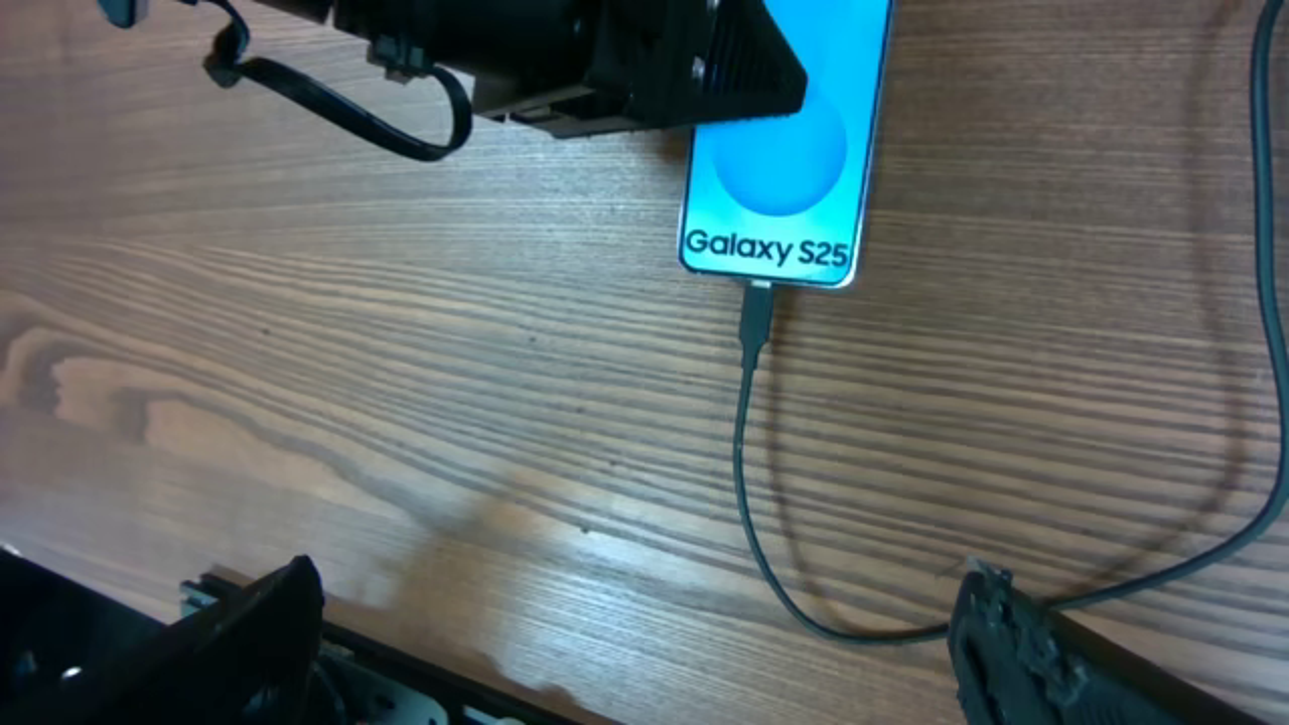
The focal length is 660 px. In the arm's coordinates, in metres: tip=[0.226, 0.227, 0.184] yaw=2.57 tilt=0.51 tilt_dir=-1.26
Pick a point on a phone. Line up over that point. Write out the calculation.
Phone: pixel (776, 194)
Going straight down, the gripper lands at: (827, 399)
Gap right in the picture ≈ -0.021 m
Gap up in the picture ≈ 0.082 m
Picture right, in the arm's axes = (cos(yaw), sin(yaw)) = (cos(2.57), sin(2.57)) = (-0.841, 0.541)
Picture up, in the arm's axes = (-sin(yaw), cos(yaw)) = (-0.541, -0.841)
Move = gap right × picture right + gap up × picture up = -0.021 × (-0.841, 0.541) + 0.082 × (-0.541, -0.841) = (-0.027, -0.080) m
Target = tip + move = (0.226, 0.227) + (-0.027, -0.080) = (0.199, 0.147) m
Distance to move = √((-0.027)² + (-0.080)²) = 0.084 m
Already lined up (within 0.02 m)? 0.084 ≥ 0.02, so no
